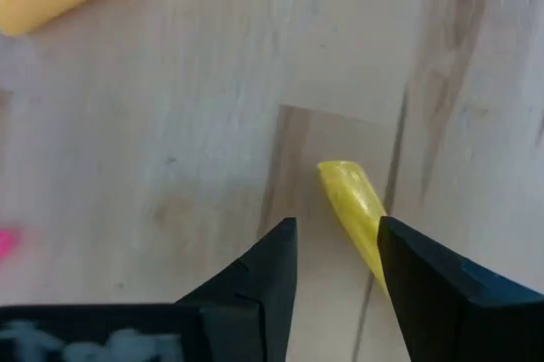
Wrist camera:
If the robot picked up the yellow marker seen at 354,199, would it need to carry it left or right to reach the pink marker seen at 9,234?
left
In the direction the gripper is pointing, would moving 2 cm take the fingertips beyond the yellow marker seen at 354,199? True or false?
True
